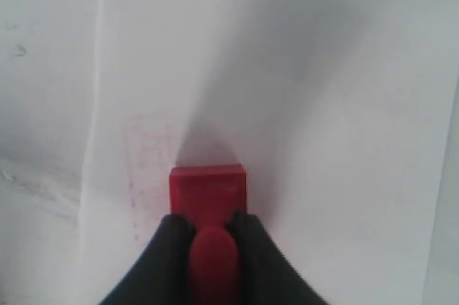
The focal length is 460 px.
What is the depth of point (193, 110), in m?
0.14
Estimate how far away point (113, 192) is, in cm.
13.9
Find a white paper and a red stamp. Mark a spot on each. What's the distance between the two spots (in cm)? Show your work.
White paper: pixel (319, 89), depth ≈ 13.8 cm
Red stamp: pixel (207, 188), depth ≈ 11.6 cm
Gap in the image plane ≈ 4.2 cm
Depth gap = 13.8 − 11.6 = 2.2 cm
Straight-line distance = √(gap in the image plane² + depth gap²) = √(4.2² + 2.2²) = 4.7 cm
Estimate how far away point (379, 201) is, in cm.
14.1
